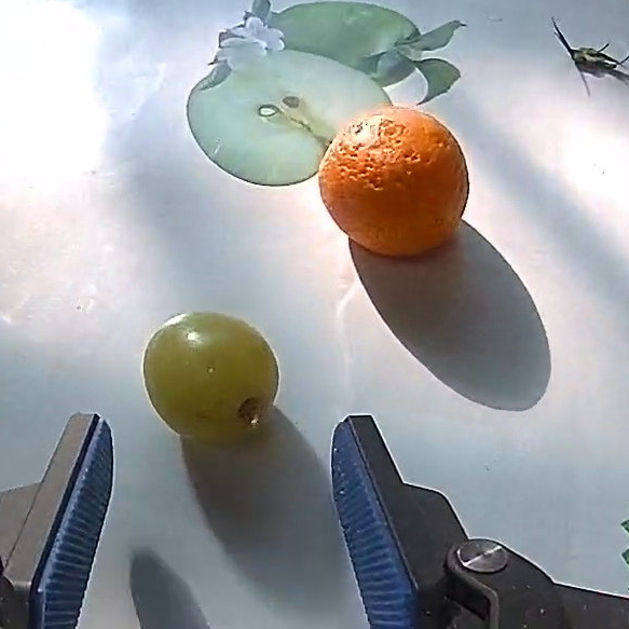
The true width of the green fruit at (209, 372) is 3 cm.
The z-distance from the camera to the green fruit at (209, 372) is 12 cm.
